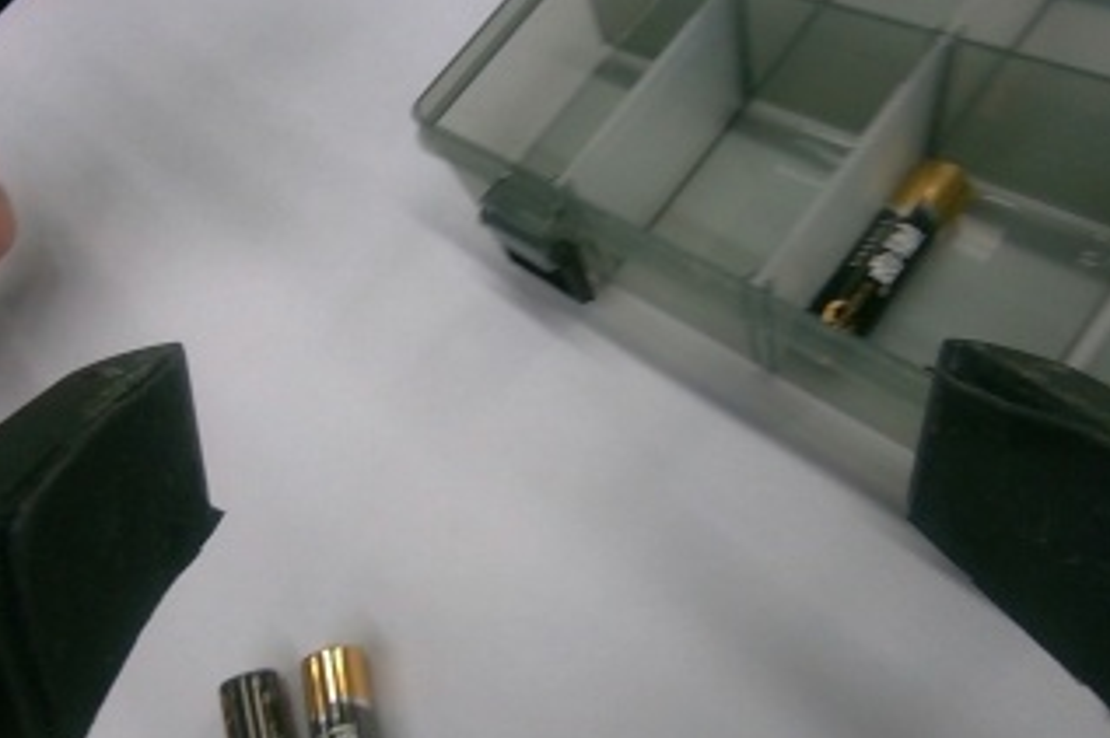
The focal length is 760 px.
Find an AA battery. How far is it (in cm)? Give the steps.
Position in the image: (891, 250)
Edge pixels: (868, 227), (915, 263)
Apparent size = sqrt((915 - 868)^2 + (263 - 227)^2) = 59 px
True size: about 1.2 cm
Distance from the camera = focal length * true size / apparent size = 760 * 1.2 / 59 = 15.5 cm
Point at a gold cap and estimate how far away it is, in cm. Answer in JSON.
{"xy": [337, 683], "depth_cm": 17.1}
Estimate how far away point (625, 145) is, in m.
0.170
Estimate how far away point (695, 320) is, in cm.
17.5
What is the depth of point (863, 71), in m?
0.166
